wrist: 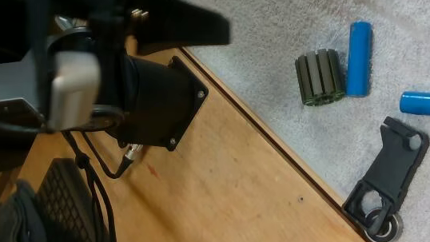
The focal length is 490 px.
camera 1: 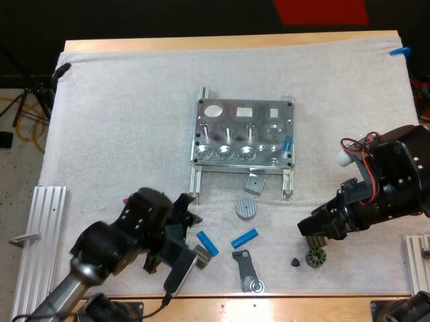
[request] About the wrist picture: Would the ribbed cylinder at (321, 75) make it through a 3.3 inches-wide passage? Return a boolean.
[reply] true
